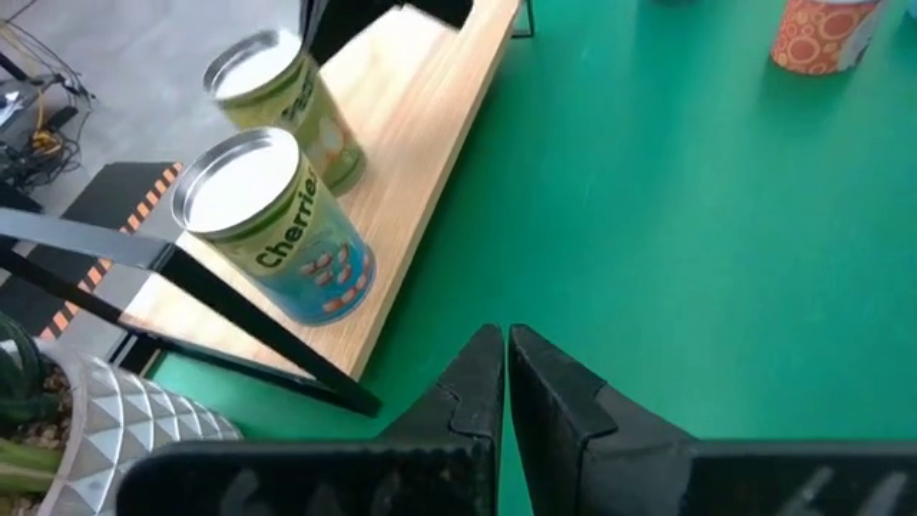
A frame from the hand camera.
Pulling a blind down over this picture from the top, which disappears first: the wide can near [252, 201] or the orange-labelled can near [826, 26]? the orange-labelled can
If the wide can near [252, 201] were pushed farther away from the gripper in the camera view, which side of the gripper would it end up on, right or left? left
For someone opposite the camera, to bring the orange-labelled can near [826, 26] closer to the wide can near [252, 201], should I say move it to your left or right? right
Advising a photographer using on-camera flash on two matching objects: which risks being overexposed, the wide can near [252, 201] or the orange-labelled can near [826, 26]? the wide can
